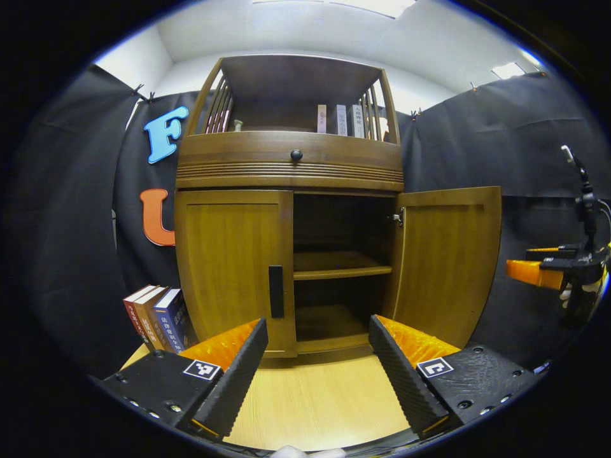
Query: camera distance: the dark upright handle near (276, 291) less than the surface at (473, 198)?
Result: nope
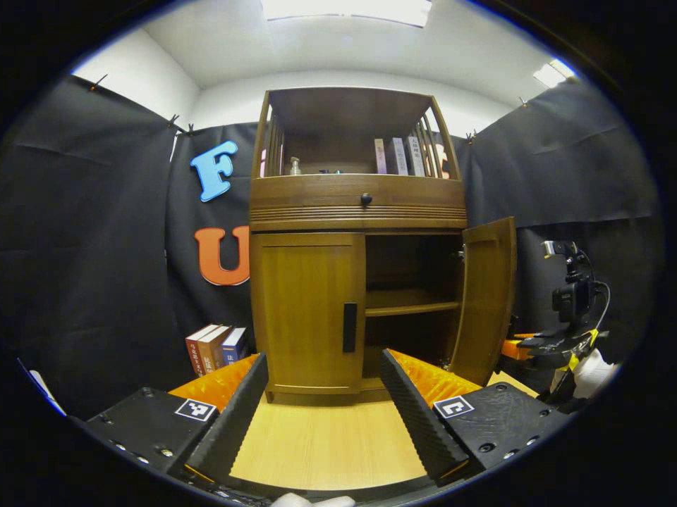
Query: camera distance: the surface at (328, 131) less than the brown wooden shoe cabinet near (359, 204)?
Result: nope
